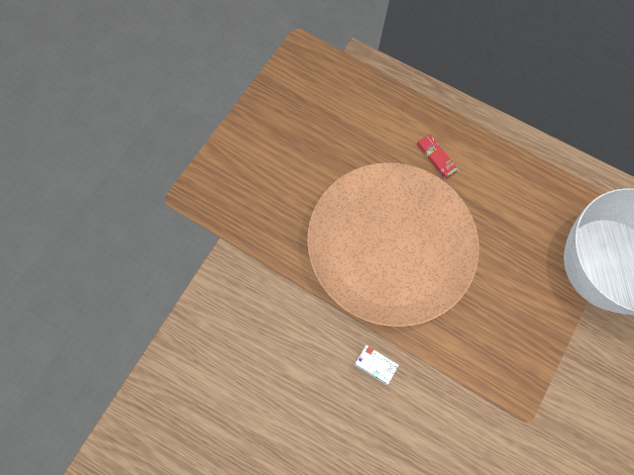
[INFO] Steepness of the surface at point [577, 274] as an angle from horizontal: 78°
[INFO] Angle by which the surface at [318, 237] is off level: 31°
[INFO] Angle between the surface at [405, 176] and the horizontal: 32°
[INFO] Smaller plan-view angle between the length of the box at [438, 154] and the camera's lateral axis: 56°
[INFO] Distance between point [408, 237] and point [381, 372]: 0.211 meters
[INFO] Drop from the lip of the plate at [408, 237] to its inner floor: 0.021 meters
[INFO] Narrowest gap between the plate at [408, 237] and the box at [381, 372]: 0.032 meters
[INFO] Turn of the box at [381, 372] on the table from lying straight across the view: 32°
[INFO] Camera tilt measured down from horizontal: 71°
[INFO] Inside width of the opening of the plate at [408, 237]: 0.252 meters
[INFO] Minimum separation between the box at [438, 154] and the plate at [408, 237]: 0.017 meters
